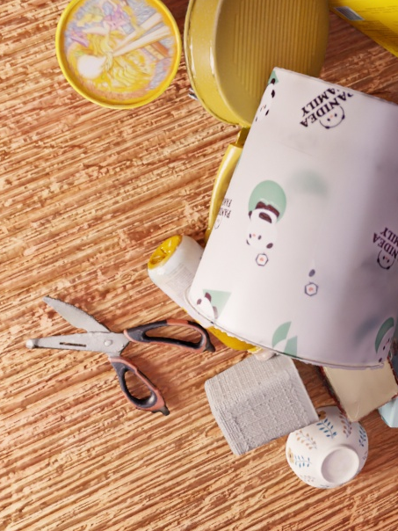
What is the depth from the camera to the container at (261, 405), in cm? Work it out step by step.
Edges: (215, 419), (301, 380)
True size across the view: about 11.8 cm
Apparent size = sqrt((301 - 215)^2 + (419 - 380)^2) = 94 px
Focal length: about 810 px
Depth = focal length * true size / apparent size = 810 * 11.8 / 94 = 101.7 cm
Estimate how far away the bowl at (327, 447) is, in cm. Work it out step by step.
Edges: (297, 477), (359, 423)
True size across the view: about 10.9 cm
Apparent size = sqrt((359 - 297)^2 + (477 - 423)^2) = 82 px
Depth = focal length * true size / apparent size = 810 * 10.9 / 82 = 107.7 cm
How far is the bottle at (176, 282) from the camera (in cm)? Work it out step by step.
Edges: (159, 245), (271, 357)
True size across the view: about 18.9 cm
Apparent size = sqrt((271 - 159)^2 + (357 - 245)^2) = 158 px
Depth = focal length * true size / apparent size = 810 * 18.9 / 158 = 96.9 cm
